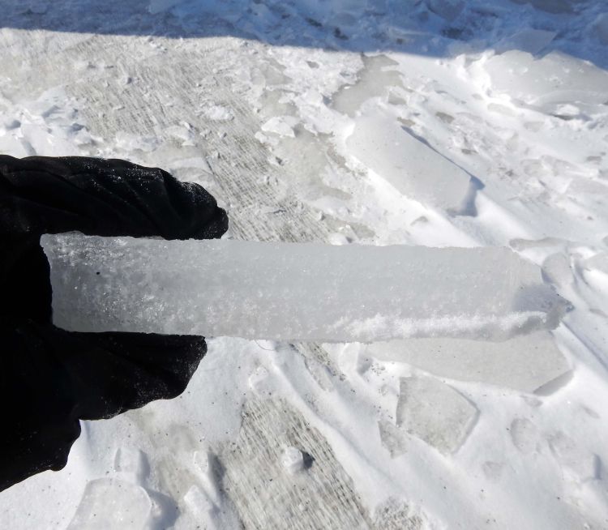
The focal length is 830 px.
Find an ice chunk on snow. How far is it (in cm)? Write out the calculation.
Position in the image: (293, 290)
Opposite edges: (53, 282), (560, 302)
Size in pixels = sqrt((560 - 53)^2 + (302 - 282)^2) = 507 px
Real size ≈ 24.0 cm
Depth = focal length * real size / size in pixels = 830 * 24.0 / 507 = 39.3 cm
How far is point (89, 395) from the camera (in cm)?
36.2
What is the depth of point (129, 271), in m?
0.38
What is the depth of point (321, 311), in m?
0.39
